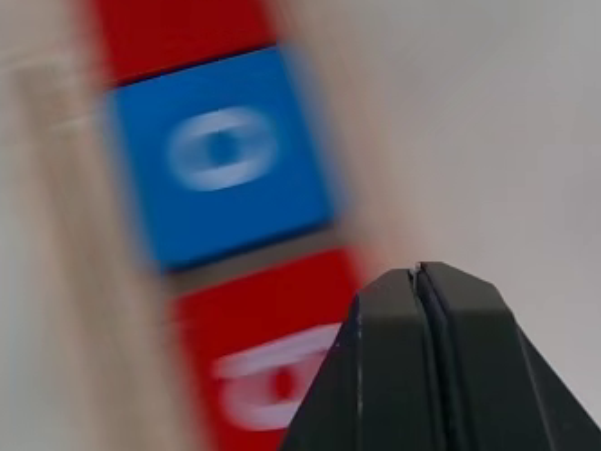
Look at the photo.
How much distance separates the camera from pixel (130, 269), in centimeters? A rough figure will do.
It's roughly 12 cm from the lens.
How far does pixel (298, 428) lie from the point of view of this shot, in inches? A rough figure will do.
Somewhere near 3 in.
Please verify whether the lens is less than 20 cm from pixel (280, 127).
Yep.
